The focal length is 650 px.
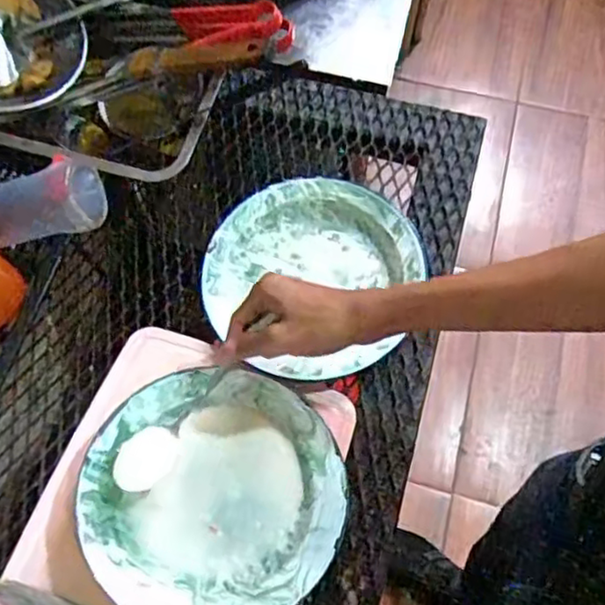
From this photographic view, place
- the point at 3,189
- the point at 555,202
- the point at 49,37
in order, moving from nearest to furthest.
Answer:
the point at 3,189
the point at 49,37
the point at 555,202

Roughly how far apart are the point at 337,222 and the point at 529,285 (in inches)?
11.57

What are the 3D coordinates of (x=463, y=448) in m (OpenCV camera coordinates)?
(0.329, 0.297, 1.360)

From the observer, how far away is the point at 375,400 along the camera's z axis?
621mm

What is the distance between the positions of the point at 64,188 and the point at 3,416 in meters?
0.221

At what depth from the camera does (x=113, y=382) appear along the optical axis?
61.3cm

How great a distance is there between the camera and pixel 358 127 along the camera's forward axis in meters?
0.731

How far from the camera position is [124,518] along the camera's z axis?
0.529 metres

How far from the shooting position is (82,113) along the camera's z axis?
27.63 inches

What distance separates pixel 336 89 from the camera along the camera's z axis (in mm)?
745

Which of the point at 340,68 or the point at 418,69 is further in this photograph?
the point at 418,69

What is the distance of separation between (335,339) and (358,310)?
2.8 cm

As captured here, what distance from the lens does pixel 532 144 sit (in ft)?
5.597

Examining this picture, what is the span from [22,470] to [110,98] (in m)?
0.392

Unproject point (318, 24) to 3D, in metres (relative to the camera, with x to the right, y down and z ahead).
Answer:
(0.019, -0.337, 0.786)

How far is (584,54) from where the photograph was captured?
178.0 centimetres

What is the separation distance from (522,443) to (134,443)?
1.027 m

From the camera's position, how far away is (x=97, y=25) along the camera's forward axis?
2.351 ft

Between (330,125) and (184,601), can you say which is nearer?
(184,601)

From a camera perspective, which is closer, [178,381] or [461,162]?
[178,381]

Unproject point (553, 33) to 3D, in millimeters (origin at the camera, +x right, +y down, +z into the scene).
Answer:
(677, -727, 1791)

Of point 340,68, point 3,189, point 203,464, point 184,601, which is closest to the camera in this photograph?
point 184,601

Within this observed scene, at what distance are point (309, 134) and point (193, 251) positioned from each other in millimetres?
187
